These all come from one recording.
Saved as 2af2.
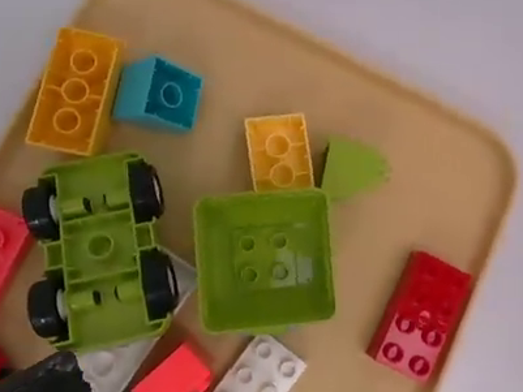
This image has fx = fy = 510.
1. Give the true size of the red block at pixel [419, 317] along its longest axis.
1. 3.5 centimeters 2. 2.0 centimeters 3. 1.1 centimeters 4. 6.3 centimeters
4
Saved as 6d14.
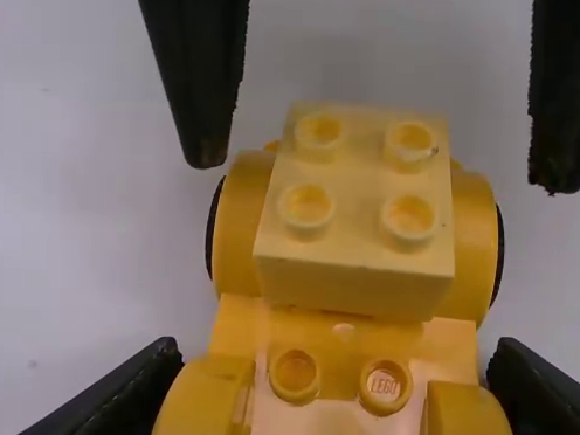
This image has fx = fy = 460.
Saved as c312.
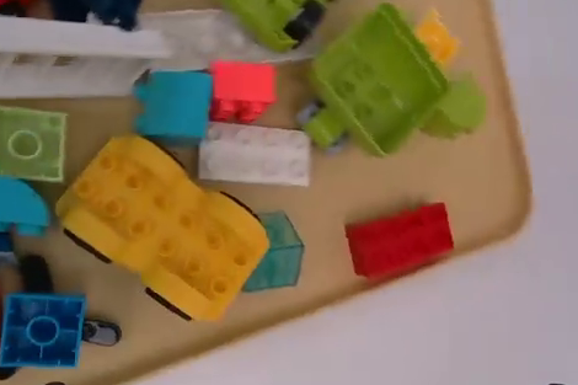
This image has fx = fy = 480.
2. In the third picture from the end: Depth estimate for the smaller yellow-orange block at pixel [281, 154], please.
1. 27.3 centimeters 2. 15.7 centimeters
1
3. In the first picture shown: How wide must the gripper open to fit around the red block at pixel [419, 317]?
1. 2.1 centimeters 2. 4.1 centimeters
2
